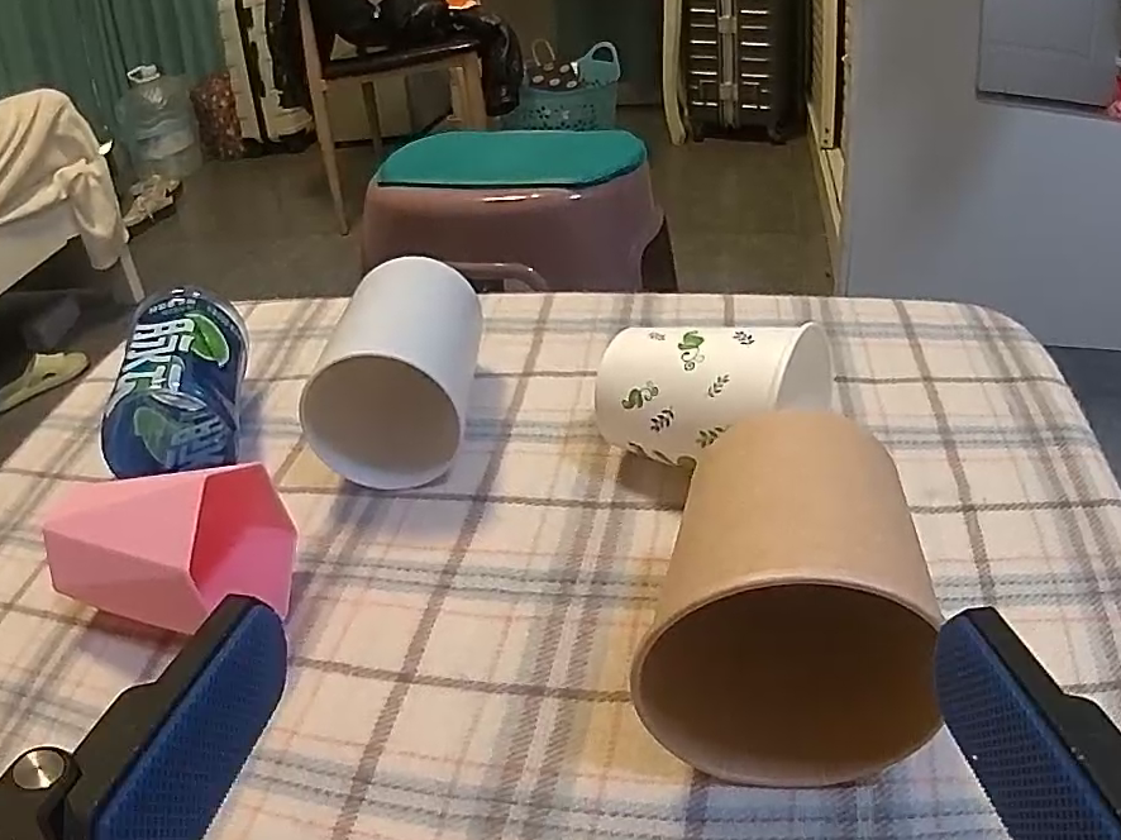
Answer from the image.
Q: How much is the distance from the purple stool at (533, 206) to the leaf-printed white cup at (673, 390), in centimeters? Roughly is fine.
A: 51 centimeters.
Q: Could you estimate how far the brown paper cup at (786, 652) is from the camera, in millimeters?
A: 234 millimeters.
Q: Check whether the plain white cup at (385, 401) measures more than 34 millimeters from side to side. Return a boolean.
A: True
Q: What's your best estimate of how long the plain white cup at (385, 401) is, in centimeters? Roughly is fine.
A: 11 centimeters.
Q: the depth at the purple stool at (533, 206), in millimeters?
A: 762 millimeters.
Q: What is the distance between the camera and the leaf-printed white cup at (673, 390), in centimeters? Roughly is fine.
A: 29 centimeters.
